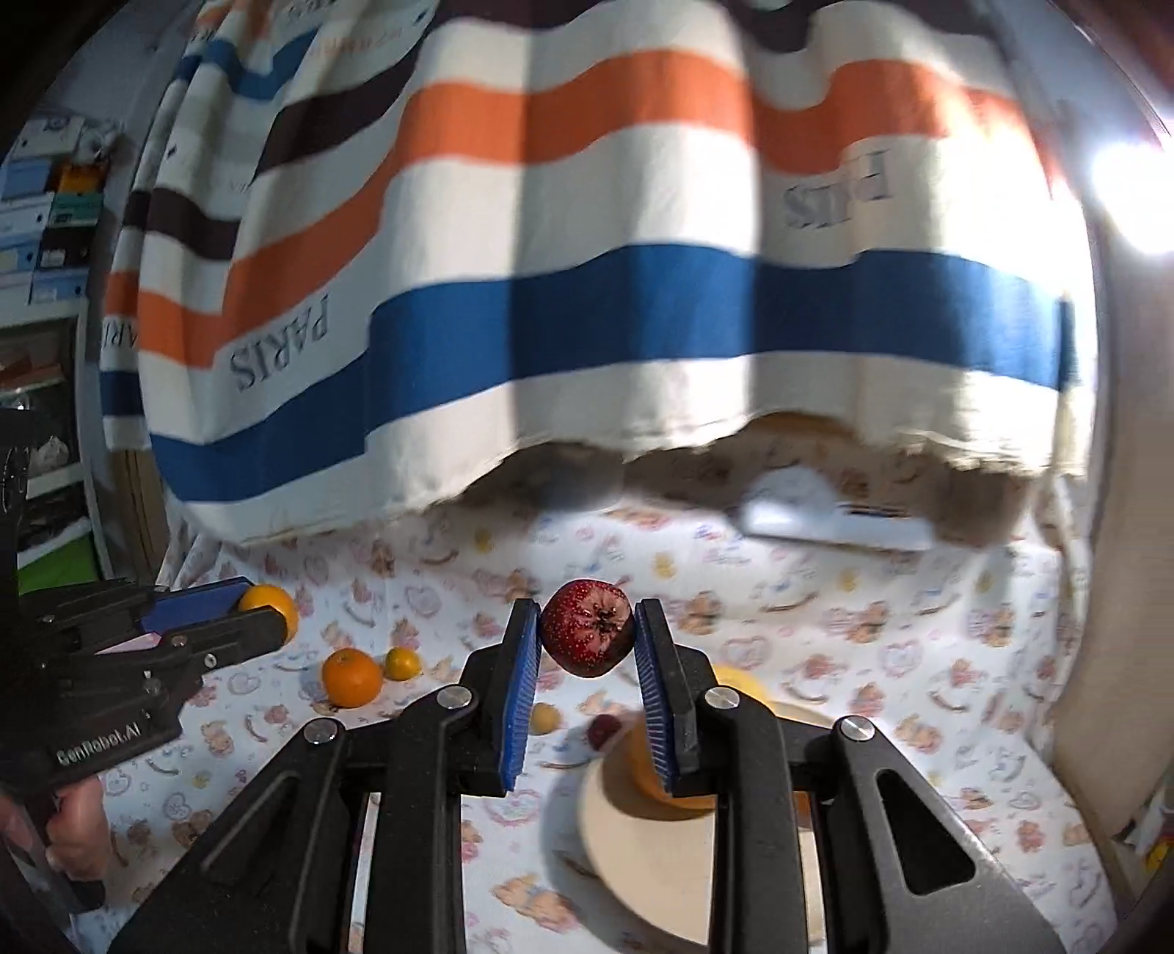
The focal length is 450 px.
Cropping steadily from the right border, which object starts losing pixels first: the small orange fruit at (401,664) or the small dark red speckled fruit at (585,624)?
The small dark red speckled fruit
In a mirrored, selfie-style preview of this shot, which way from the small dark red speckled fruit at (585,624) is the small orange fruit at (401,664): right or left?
Right
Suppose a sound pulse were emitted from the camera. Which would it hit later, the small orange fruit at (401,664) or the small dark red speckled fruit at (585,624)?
The small orange fruit
